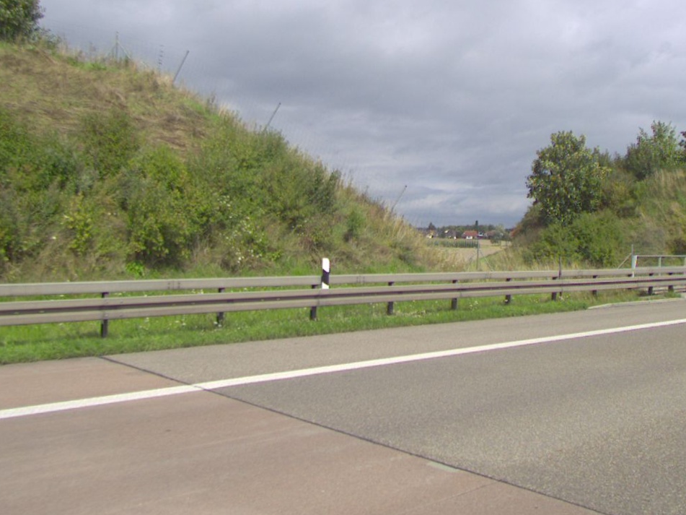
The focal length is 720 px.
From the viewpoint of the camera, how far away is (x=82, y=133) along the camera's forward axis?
678 inches

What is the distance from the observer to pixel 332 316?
44.7 ft

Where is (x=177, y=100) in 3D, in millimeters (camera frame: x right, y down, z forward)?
(-5595, -5085, 24218)

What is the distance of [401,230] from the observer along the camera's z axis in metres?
22.7

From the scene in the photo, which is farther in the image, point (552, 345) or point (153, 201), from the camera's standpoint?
point (153, 201)

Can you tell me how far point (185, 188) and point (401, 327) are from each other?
6904 mm

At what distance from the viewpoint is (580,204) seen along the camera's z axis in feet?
172

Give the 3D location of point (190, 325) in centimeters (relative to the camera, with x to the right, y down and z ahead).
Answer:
(-260, 110, 1226)

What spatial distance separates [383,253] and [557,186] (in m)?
35.6

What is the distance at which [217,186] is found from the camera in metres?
17.2

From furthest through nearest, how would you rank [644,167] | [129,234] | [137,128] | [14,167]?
[644,167], [137,128], [129,234], [14,167]

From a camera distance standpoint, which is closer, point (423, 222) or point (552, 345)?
point (552, 345)

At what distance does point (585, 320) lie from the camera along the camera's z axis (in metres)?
15.0

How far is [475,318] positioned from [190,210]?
23.2 feet

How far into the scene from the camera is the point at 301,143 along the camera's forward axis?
25.2 m

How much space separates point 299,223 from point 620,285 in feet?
30.1

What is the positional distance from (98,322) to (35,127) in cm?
708

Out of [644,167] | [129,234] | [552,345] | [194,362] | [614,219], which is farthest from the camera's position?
[644,167]

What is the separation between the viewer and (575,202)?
171 ft

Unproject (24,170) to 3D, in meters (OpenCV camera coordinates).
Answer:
(-6.75, -1.78, 15.35)

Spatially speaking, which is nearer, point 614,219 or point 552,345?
point 552,345

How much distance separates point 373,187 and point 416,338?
533 inches

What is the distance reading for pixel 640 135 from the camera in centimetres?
6721
